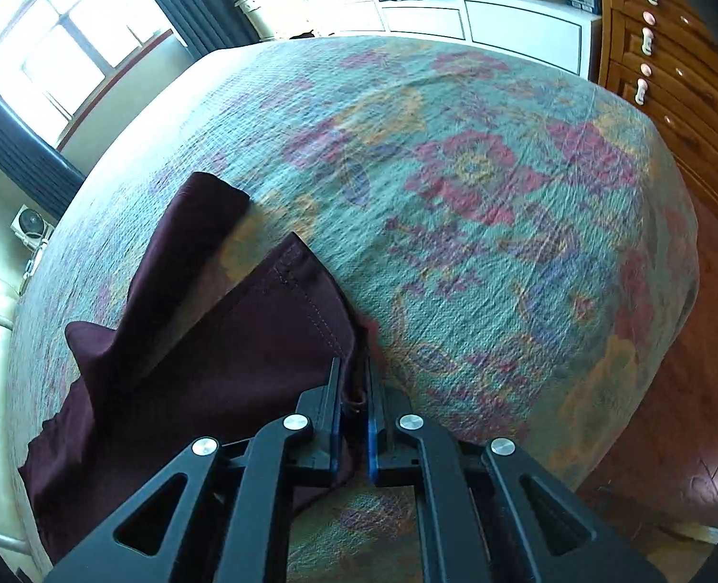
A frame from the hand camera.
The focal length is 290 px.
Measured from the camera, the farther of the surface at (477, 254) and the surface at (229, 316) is the surface at (229, 316).
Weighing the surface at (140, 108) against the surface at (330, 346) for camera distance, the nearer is the surface at (330, 346).
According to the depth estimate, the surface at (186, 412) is 138 mm from the camera.
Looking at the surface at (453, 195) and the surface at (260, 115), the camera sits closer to the surface at (453, 195).
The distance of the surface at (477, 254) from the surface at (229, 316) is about 129 mm.
